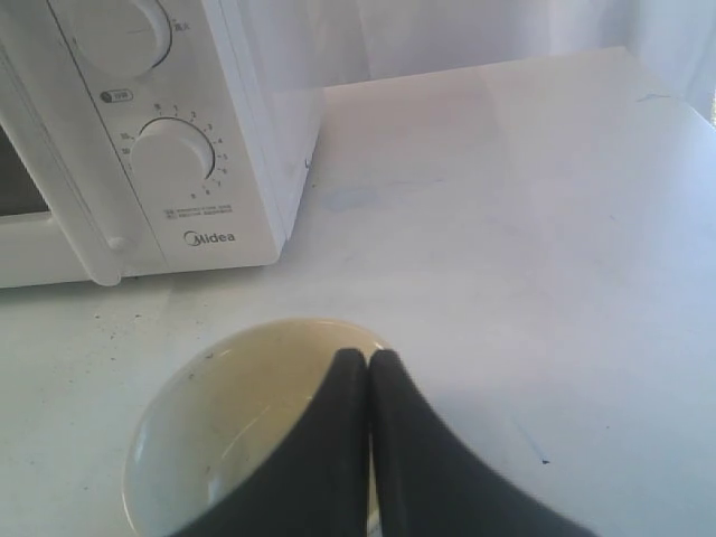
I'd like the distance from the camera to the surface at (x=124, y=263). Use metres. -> The camera is 0.392 metres from the surface at (x=124, y=263).
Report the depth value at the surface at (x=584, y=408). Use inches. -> 11.2 inches, roughly.
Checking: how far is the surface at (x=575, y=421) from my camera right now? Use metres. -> Roughly 0.280 metres from the viewpoint.
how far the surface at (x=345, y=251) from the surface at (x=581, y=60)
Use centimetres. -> 44.8 centimetres
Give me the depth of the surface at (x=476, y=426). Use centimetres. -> Roughly 28.6 centimetres.
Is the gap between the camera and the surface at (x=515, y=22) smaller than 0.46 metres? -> No.
